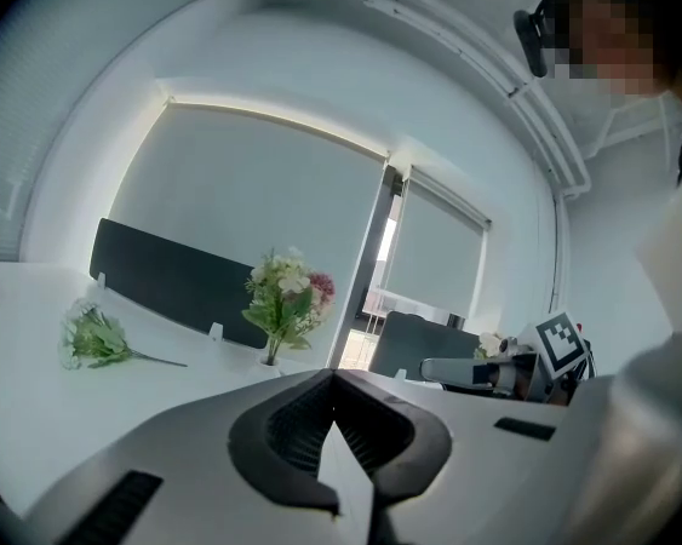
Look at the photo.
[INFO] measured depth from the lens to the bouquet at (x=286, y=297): 10.3 in
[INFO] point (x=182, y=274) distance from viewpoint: 17.4 in
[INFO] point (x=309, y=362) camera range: 27.7 in
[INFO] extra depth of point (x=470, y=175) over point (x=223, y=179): 5.7 in
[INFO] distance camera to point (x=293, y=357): 27.0 in
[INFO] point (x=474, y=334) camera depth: 26.3 in
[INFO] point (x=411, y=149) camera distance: 30.5 in
